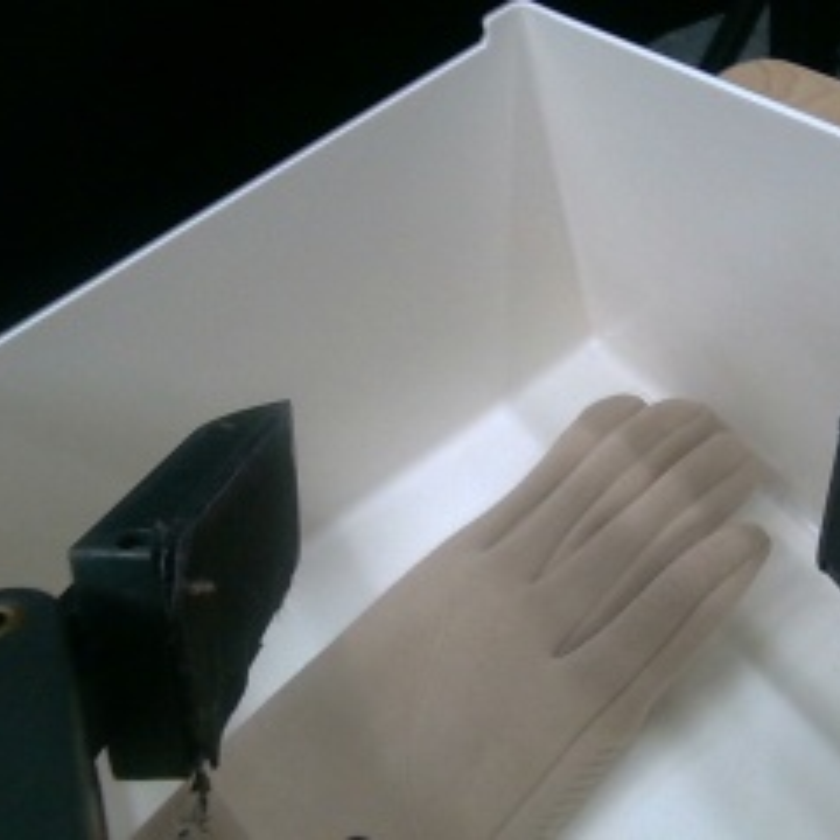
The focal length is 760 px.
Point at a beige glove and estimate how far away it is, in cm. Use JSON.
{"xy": [446, 729], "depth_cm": 21.3}
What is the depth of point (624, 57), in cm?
19.7
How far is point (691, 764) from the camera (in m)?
0.22
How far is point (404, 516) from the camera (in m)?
0.30
